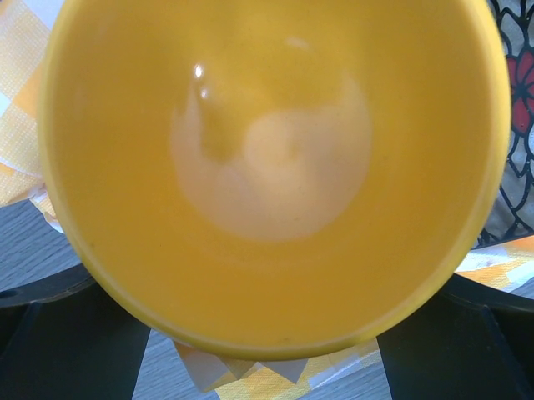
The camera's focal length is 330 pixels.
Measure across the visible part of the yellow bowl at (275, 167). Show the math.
Physical size ≈ 9.7 cm
Opposite edges: (46, 180), (499, 180)
Size in pixels = 499 - 46 = 453 px
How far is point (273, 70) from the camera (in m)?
0.114
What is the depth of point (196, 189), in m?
0.111
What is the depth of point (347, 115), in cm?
11.0
